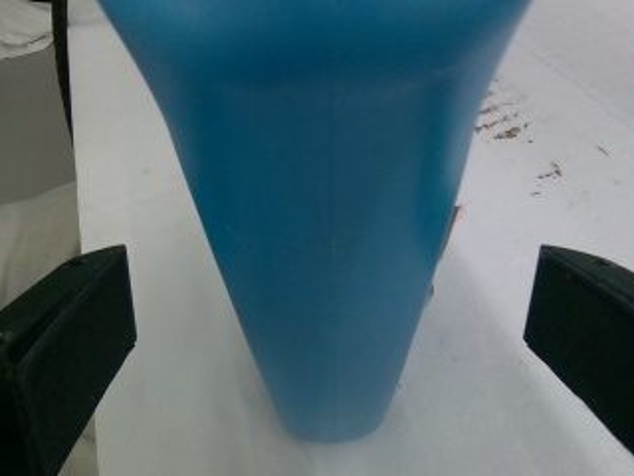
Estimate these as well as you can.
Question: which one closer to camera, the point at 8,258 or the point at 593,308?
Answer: the point at 593,308

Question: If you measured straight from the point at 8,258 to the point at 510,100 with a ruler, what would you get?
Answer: 41.8 cm

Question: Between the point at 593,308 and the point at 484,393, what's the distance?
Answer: 10.0 cm

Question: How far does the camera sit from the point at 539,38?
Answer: 30.3 cm

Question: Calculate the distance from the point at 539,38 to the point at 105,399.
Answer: 34.0 cm

